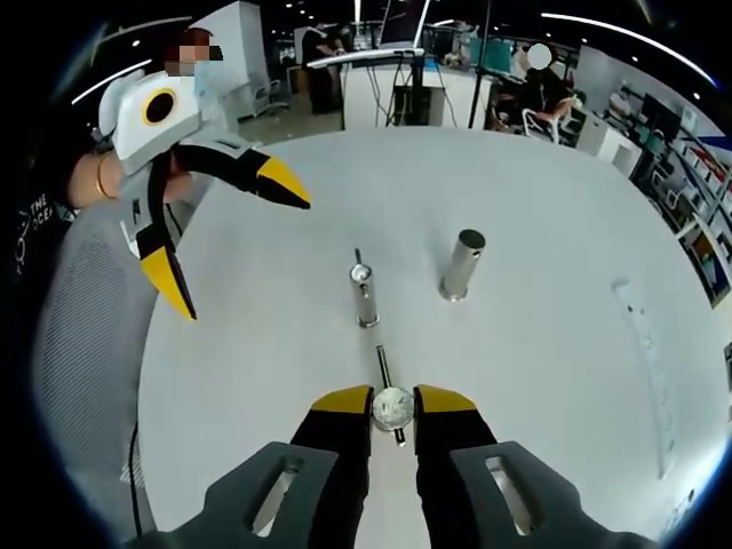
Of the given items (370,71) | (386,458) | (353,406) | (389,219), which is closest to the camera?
(353,406)

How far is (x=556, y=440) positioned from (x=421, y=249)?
219 mm

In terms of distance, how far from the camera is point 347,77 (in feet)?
4.285

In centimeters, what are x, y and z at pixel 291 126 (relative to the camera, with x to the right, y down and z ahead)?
(-109.4, -187.1, 239.9)

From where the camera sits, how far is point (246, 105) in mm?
2465

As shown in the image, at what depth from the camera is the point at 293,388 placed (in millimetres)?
159

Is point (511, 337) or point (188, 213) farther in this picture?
point (188, 213)

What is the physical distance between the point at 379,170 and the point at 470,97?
180.8 cm

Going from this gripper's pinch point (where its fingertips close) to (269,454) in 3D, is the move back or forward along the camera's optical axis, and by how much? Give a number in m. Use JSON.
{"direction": "back", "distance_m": 0.076}

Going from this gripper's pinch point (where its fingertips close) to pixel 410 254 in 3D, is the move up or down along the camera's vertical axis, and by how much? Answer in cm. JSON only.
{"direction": "up", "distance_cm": 8.5}

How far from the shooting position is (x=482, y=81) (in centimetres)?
126.8

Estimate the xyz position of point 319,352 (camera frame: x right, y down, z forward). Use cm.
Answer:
(-4.7, 5.7, 17.7)

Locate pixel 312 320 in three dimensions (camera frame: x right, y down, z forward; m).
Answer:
(-0.055, 0.034, 0.192)

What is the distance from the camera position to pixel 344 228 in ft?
0.835

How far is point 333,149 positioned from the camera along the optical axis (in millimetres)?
375

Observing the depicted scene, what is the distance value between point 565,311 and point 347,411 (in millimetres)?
225

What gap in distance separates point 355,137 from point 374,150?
76mm

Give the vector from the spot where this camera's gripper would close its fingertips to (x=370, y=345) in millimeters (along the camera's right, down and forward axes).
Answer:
(-12, -11, 54)

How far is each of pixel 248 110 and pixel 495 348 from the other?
4.060 meters

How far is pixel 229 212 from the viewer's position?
0.286 m

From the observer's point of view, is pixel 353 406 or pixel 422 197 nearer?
pixel 353 406

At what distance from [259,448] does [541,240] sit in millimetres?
351

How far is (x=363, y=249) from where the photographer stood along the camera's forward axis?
9.28 inches

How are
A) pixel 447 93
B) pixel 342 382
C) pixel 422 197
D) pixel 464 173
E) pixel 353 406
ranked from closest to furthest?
1. pixel 353 406
2. pixel 342 382
3. pixel 422 197
4. pixel 464 173
5. pixel 447 93

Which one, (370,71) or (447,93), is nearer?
(370,71)

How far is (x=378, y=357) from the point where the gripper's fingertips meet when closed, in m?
0.049

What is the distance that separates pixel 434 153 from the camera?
1.180 ft
